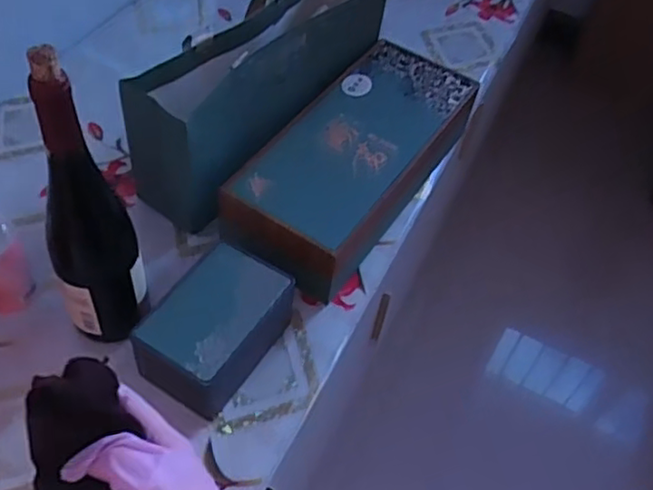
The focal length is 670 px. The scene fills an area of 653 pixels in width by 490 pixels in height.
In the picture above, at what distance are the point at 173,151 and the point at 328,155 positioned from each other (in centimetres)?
17.8

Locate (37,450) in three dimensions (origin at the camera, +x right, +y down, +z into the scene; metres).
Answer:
(-0.165, 0.117, 0.379)

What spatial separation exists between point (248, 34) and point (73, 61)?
0.326 metres

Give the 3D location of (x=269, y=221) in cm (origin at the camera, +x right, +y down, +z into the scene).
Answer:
(-6.0, -2.4, 70.7)

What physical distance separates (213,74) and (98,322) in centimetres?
28.1

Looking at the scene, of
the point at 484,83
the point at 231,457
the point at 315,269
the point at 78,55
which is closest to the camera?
the point at 231,457

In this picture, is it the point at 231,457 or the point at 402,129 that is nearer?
the point at 231,457

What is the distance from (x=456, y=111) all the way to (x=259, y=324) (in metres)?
0.386

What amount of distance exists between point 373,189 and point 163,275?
0.835 ft

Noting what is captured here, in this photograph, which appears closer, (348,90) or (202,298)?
(202,298)

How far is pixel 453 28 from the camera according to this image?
1.102m

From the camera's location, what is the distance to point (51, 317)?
68.3 centimetres

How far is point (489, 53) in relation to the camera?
1060 millimetres

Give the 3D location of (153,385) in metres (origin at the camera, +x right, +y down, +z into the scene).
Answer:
(-0.168, 0.136, 0.650)

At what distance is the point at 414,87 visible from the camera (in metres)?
0.863

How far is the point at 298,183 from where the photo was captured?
2.405ft

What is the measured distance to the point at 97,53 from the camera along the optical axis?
3.180 feet

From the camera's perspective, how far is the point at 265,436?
647 millimetres

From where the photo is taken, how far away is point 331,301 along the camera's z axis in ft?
2.437

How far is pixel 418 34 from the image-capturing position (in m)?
1.075

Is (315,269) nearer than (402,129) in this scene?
Yes

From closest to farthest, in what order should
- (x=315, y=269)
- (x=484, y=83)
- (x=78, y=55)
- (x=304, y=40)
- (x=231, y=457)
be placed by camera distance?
(x=231, y=457), (x=315, y=269), (x=304, y=40), (x=78, y=55), (x=484, y=83)

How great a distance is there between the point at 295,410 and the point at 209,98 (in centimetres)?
32.7
